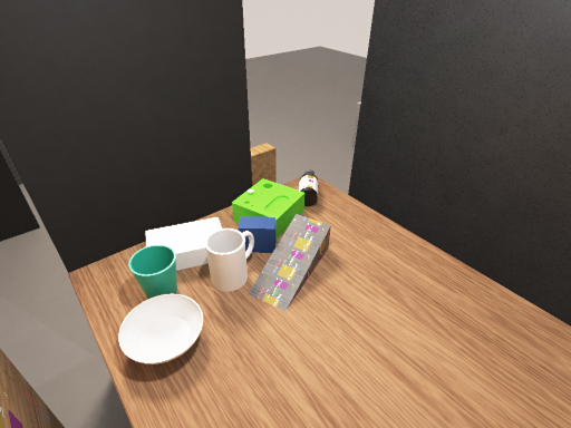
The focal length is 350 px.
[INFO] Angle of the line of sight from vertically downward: 53 degrees
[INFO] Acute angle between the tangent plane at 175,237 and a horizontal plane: 0 degrees
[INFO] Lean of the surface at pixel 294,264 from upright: 72 degrees
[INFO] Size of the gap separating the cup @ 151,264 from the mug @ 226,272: 5.4 cm
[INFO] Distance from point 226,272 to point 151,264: 14.9 cm
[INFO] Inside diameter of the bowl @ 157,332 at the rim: 12.7 cm
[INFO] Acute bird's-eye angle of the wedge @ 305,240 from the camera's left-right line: 61 degrees
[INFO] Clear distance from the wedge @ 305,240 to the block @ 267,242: 1.2 cm
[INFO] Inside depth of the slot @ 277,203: 0.5 cm
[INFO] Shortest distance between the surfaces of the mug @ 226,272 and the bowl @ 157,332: 6.5 cm
